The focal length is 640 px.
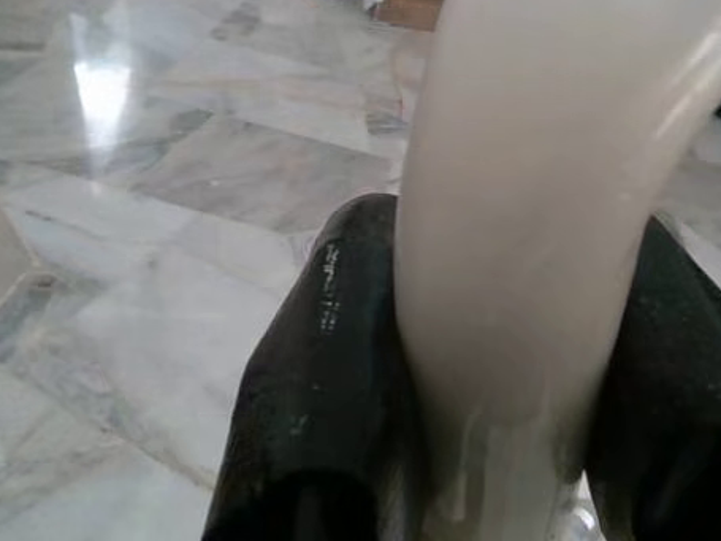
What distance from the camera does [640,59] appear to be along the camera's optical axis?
80mm

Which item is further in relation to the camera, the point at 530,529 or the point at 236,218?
the point at 236,218

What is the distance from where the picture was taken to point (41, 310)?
0.97m

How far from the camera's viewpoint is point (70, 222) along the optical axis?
110.4 centimetres

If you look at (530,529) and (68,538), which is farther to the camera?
(68,538)

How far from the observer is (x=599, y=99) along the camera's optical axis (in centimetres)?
8.4

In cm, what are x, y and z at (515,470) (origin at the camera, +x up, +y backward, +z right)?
(-2.1, -6.9, 1.7)

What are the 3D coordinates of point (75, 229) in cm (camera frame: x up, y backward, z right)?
(7.0, -109.7, -47.2)

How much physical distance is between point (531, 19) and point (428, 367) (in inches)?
2.06

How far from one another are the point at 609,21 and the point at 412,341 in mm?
51

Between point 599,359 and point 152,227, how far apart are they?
3.688 feet

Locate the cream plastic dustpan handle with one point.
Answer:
[577,141]

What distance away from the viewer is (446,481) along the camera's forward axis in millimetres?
72

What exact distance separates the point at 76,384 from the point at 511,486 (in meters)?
0.92

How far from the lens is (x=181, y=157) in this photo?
126.3cm

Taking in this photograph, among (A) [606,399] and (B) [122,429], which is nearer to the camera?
(A) [606,399]

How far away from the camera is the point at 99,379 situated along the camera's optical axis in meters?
0.90

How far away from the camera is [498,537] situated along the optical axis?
0.08 meters
